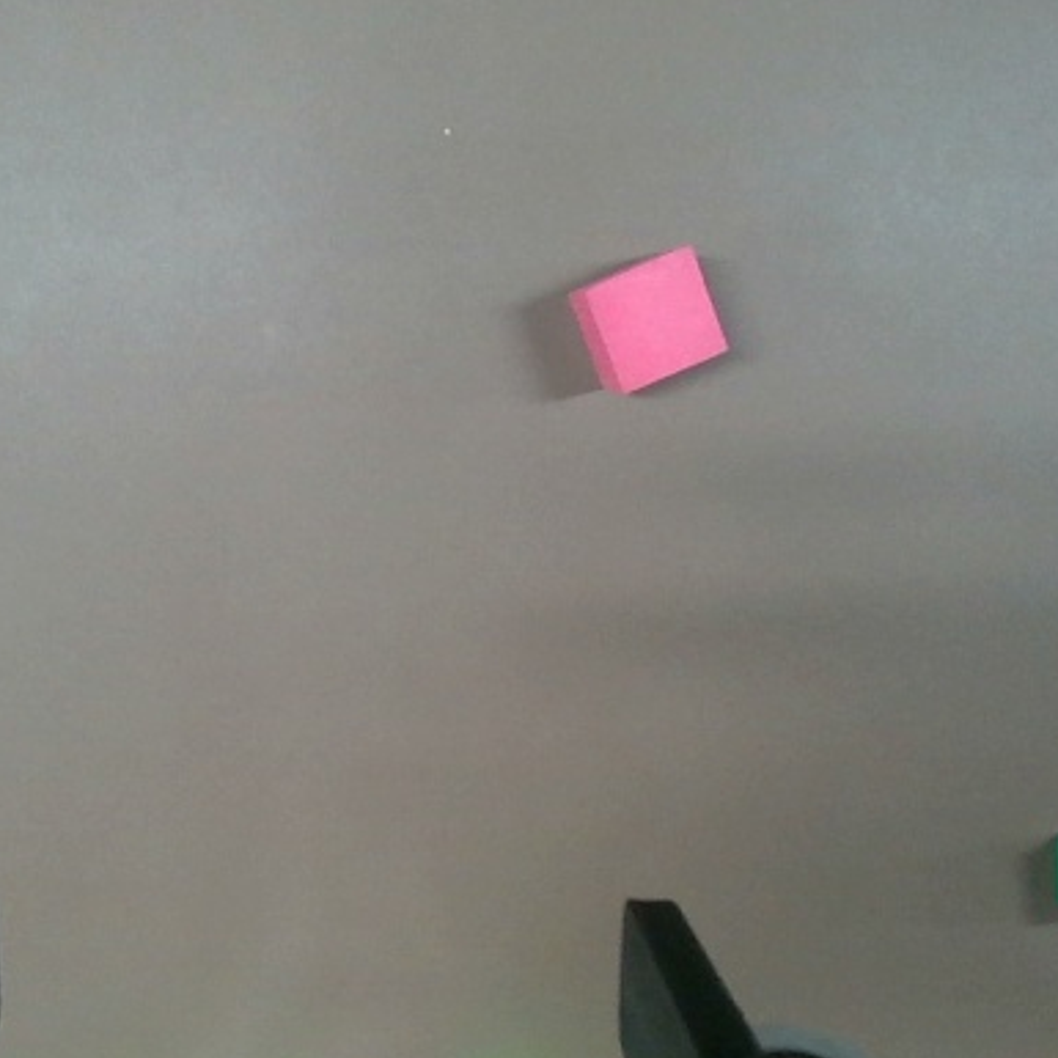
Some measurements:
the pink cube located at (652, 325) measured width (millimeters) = 66
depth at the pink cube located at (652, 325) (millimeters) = 563
